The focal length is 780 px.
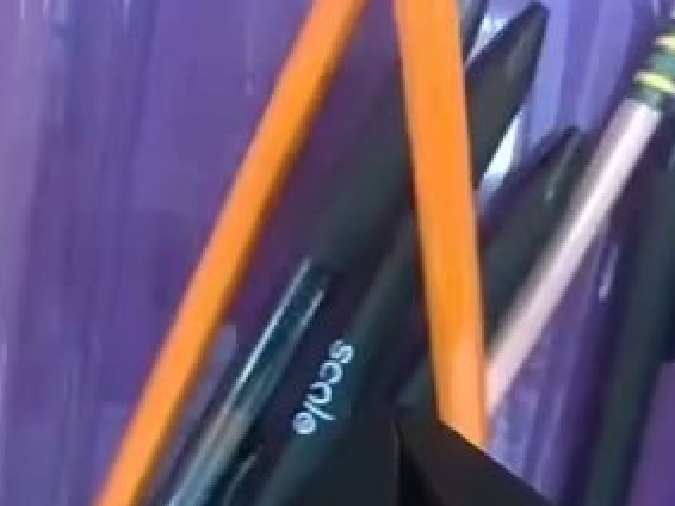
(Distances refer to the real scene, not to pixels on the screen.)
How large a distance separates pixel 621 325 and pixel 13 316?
0.358 ft

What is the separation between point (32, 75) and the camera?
13.4 cm

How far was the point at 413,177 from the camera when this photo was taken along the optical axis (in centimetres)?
12.2

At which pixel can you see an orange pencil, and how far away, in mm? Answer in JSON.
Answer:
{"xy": [430, 132], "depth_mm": 120}

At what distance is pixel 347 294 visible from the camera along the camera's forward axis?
0.435 ft

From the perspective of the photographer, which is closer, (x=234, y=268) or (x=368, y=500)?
(x=368, y=500)

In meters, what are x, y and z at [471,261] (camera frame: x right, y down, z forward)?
(0.021, 0.001, 0.122)

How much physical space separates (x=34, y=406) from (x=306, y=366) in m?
0.052

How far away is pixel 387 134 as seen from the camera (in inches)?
5.13

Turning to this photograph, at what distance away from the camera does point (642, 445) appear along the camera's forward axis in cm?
14.1

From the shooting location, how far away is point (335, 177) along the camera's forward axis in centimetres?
13.4

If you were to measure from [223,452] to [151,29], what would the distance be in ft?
0.243

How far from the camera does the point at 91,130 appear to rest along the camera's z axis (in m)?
0.135

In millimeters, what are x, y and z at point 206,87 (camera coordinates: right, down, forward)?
(-23, -28, 135)

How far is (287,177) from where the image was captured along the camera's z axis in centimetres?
13.6

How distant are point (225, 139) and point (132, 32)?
24mm
